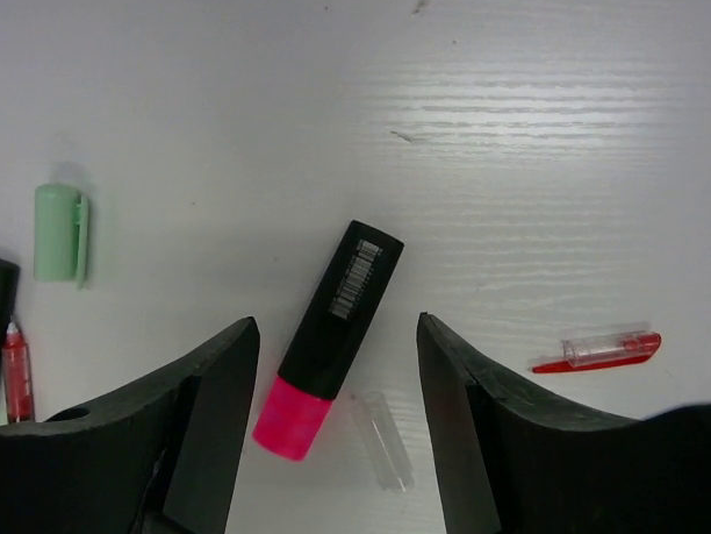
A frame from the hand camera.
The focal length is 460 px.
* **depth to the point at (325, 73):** 7.4 inches
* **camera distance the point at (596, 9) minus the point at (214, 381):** 3.0 inches
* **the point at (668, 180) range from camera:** 7.2 inches
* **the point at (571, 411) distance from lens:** 2.9 inches
